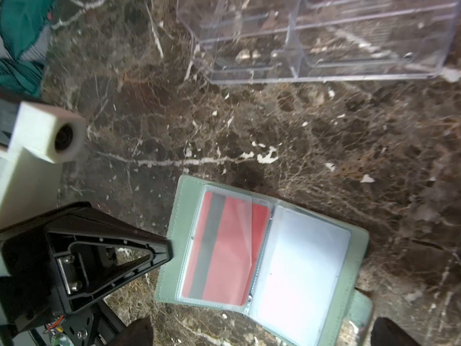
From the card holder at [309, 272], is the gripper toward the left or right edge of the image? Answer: Left
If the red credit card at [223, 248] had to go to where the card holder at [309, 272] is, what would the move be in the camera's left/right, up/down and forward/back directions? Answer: Right 6.8cm, then down 1.5cm, then back 1.2cm
